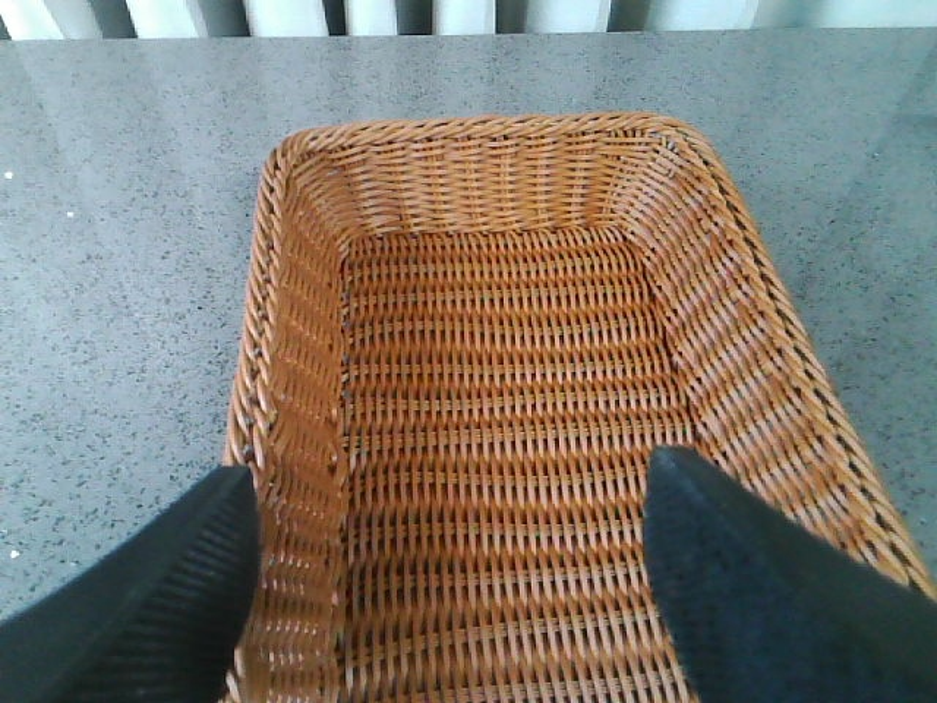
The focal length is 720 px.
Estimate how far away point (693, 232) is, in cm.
38.2
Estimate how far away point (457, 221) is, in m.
0.427
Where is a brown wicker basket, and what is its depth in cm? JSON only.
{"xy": [499, 306], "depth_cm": 39.2}
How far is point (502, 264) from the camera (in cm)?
40.9
